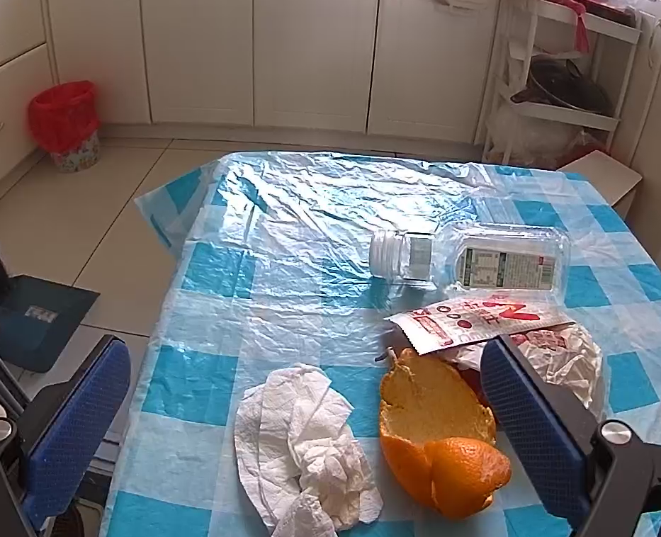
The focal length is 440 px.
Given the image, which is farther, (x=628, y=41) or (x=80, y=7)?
(x=80, y=7)

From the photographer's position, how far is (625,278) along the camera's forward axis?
386 millimetres

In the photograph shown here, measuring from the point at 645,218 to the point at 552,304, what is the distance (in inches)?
36.35

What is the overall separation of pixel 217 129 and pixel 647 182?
1355 mm

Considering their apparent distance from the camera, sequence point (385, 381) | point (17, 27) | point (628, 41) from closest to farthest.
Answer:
point (385, 381) → point (628, 41) → point (17, 27)

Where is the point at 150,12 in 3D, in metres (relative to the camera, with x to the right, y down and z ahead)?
(-0.556, -0.785, 1.101)

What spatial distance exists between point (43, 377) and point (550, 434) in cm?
88.4

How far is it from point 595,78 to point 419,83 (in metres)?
0.601

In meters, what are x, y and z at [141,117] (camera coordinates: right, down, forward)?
(-0.656, -0.515, 1.348)

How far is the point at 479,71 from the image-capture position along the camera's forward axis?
1203 mm

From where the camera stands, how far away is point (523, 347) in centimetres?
27.1

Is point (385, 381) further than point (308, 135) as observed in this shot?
No

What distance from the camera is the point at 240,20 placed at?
3.727ft

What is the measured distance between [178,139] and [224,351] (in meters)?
1.307

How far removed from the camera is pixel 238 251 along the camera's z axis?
38.0 centimetres

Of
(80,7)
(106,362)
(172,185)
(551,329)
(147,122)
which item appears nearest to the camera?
(106,362)

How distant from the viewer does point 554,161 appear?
115.3 cm

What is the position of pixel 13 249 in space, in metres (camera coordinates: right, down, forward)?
(-0.846, -0.026, 0.949)

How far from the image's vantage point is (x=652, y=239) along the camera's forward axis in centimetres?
93.1

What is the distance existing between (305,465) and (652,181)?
117.2 cm

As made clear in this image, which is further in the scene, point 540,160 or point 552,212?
point 540,160

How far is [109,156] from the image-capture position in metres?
1.328

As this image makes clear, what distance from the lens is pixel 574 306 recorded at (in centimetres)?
35.7
